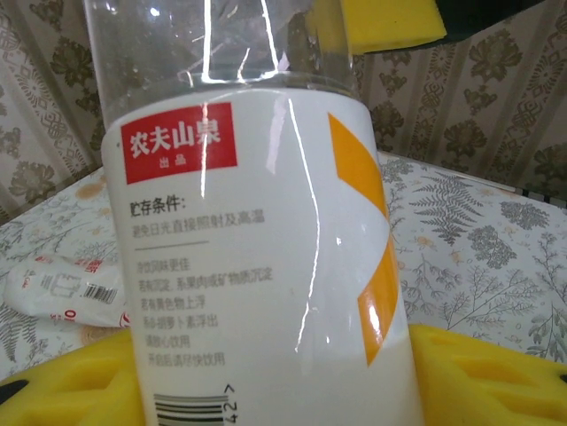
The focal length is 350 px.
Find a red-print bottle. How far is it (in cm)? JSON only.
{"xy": [267, 319], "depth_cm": 5.6}
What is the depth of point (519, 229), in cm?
46.3
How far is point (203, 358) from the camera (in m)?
0.06
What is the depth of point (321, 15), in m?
0.07
